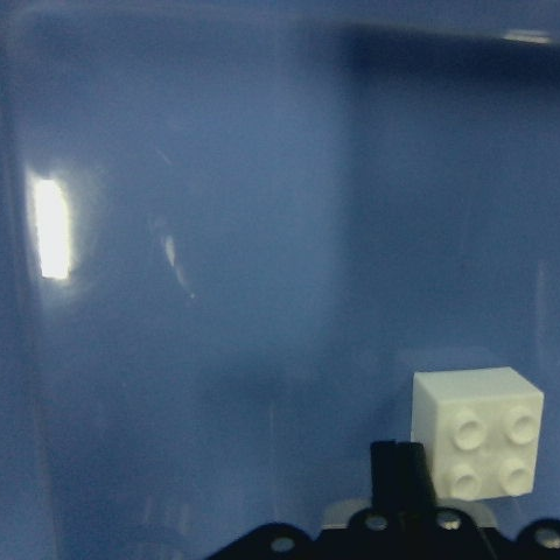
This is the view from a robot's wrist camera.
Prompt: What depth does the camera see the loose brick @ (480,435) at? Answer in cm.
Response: roughly 14.6 cm

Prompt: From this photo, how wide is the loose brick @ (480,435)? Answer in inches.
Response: roughly 1.5 in

